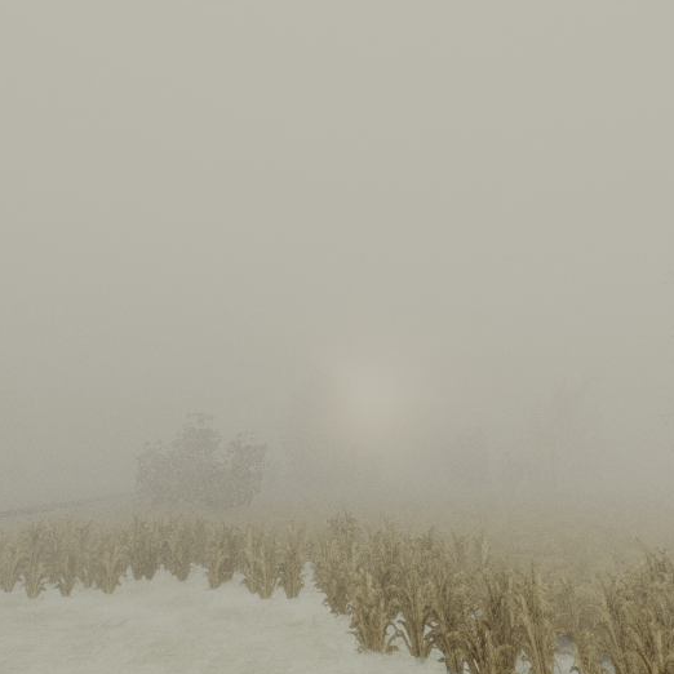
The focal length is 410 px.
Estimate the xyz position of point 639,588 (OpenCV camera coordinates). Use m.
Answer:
(5.53, 4.64, 7.14)

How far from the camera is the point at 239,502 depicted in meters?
28.7

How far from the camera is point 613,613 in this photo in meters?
6.62

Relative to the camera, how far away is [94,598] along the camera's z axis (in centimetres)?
1245

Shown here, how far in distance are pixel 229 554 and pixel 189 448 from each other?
19121 mm

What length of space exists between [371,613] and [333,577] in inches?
121

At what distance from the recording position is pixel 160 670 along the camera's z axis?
8.38 m

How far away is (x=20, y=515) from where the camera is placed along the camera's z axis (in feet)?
88.2

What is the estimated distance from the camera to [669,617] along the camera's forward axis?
6.26 metres

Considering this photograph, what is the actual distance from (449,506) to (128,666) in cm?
2339

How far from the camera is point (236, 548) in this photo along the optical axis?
47.0 feet

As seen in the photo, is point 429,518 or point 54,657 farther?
point 429,518

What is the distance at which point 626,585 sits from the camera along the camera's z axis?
6936 mm

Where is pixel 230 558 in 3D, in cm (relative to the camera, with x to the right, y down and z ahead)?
(-355, 755, 1356)

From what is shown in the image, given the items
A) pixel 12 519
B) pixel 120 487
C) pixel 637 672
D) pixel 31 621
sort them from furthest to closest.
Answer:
pixel 120 487, pixel 12 519, pixel 31 621, pixel 637 672

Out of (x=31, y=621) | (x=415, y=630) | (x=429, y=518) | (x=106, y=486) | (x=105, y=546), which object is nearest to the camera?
(x=415, y=630)

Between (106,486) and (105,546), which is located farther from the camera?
(106,486)

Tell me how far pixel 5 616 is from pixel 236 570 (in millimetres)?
6429

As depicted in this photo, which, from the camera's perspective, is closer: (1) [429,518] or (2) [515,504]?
(1) [429,518]

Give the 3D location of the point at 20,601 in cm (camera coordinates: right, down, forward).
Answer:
(-957, 809, 1232)
